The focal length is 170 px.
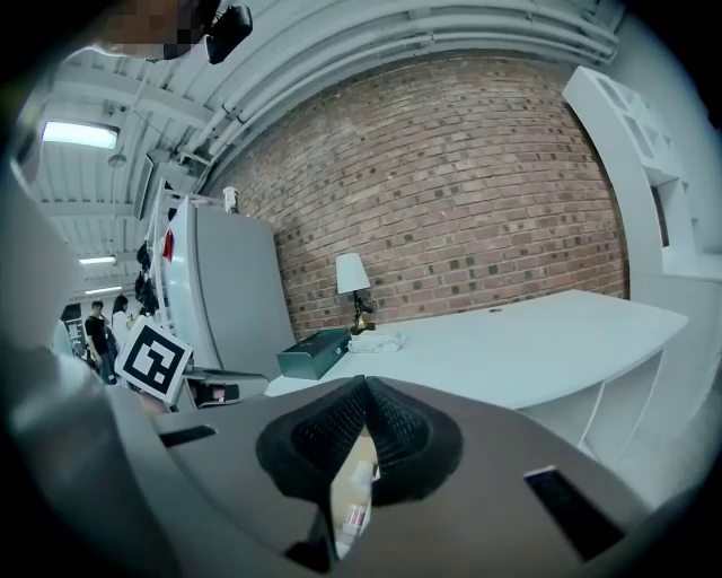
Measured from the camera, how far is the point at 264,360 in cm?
82.0

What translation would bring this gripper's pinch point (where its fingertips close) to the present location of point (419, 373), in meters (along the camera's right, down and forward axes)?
(0.149, 0.164, 0.285)

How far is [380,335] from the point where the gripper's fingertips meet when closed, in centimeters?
49.1

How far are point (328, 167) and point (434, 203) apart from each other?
715mm

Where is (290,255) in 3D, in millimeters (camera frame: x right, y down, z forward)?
(-503, -221, 1122)

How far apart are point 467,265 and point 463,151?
2.091 ft

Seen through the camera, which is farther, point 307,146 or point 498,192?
point 307,146

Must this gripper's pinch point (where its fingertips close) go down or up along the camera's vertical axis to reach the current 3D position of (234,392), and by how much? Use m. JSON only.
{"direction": "down", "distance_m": 0.078}

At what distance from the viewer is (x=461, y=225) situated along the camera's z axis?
75.5cm

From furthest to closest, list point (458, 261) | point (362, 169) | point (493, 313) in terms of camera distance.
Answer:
1. point (362, 169)
2. point (458, 261)
3. point (493, 313)

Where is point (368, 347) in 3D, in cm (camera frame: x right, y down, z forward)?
(1.9, 20.5, 56.4)

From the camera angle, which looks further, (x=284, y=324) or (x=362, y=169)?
(x=284, y=324)

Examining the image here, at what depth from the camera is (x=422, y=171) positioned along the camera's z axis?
2.592 feet

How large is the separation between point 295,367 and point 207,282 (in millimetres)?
587

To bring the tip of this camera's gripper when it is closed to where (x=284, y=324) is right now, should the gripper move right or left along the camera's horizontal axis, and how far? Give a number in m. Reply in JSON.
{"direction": "left", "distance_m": 0.500}

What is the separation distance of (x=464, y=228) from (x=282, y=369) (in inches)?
38.78

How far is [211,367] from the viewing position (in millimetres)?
555

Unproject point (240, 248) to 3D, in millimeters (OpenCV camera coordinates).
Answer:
(-678, -214, 817)

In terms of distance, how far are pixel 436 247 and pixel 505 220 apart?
39.9cm

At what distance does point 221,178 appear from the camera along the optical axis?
1.456m

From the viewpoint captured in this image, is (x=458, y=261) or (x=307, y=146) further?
(x=307, y=146)

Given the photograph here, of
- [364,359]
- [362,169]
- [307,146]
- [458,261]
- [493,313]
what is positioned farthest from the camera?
[307,146]

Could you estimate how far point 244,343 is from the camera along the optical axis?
28.92 inches

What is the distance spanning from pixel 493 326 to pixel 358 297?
61.6 centimetres

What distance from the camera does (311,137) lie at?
1003 mm

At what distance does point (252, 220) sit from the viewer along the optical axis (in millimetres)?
908

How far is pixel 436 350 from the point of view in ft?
1.589
